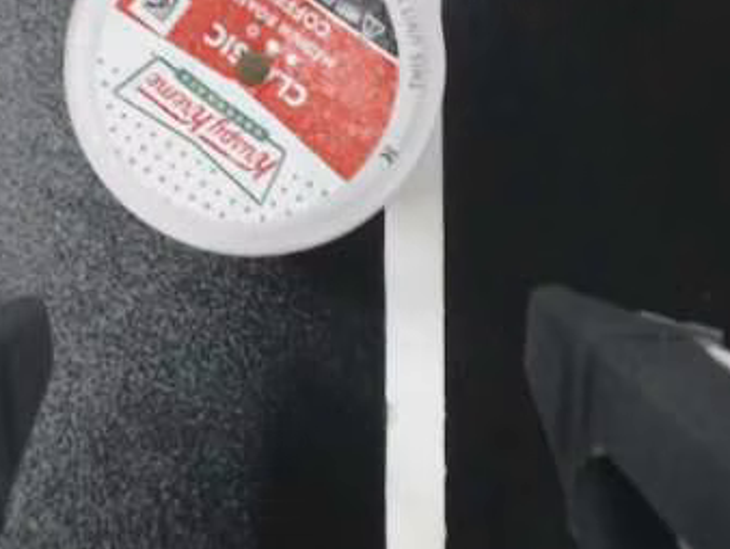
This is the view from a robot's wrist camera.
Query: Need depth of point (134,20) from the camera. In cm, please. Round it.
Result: About 18 centimetres from the camera.
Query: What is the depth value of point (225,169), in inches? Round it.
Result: About 7 inches.
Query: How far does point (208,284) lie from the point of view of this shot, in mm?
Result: It's roughly 218 millimetres from the lens.
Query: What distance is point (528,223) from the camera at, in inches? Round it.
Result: The camera is 9 inches from point (528,223).
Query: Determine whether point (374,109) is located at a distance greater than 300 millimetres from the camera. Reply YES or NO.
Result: NO
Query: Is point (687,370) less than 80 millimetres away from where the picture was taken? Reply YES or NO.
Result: NO
